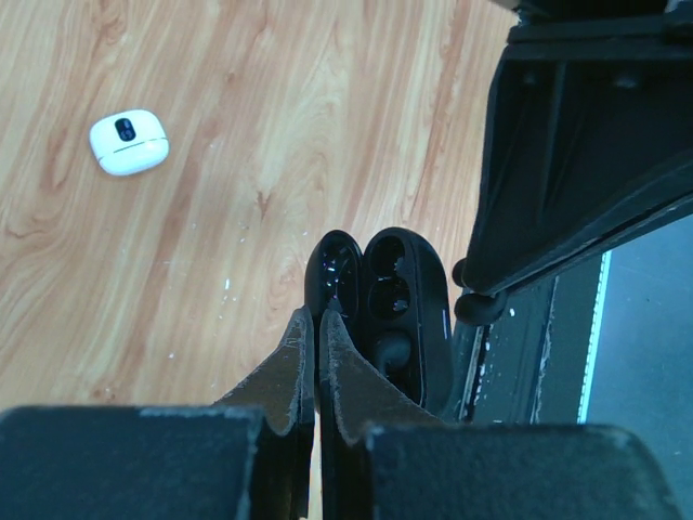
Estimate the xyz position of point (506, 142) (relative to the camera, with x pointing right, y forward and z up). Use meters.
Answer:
(0.053, 0.159, 0.039)

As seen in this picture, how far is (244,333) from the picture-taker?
0.377 meters

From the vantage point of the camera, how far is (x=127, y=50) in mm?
370

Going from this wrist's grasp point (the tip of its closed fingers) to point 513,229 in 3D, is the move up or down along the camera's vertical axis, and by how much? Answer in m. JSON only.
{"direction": "up", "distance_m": 0.029}

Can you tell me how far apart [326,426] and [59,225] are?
345 millimetres

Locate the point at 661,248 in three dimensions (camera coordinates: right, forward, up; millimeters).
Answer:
(353, 540, 13)

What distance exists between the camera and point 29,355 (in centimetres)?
32.3

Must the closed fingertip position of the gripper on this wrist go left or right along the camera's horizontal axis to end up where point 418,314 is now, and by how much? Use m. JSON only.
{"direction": "right", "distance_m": 0.031}

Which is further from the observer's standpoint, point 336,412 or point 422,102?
point 422,102

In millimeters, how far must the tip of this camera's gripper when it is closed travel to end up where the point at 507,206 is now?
74

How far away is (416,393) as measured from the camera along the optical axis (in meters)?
0.140

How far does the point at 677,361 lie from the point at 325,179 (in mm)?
439

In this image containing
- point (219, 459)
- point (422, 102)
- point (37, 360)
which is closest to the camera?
point (219, 459)

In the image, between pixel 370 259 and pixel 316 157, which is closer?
pixel 370 259

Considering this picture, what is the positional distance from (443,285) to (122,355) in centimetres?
28.1

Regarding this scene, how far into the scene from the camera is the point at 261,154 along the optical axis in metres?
0.399

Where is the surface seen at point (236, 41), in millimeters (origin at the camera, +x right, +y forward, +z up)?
(-96, 402, 190)

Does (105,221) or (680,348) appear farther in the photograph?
(680,348)

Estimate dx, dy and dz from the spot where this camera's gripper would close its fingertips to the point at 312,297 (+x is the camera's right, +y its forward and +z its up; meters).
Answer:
(-0.002, 0.003, 0.007)

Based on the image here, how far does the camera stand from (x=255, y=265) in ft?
1.267

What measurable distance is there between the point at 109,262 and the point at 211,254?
7.7 centimetres

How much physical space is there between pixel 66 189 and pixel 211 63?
15.8 cm

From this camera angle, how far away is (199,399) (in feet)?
1.180

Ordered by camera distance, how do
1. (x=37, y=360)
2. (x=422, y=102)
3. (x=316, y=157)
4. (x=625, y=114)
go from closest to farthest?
(x=625, y=114) → (x=37, y=360) → (x=316, y=157) → (x=422, y=102)

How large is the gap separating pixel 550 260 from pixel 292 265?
0.883 ft

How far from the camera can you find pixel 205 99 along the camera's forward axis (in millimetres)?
388

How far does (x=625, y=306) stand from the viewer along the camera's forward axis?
513 millimetres
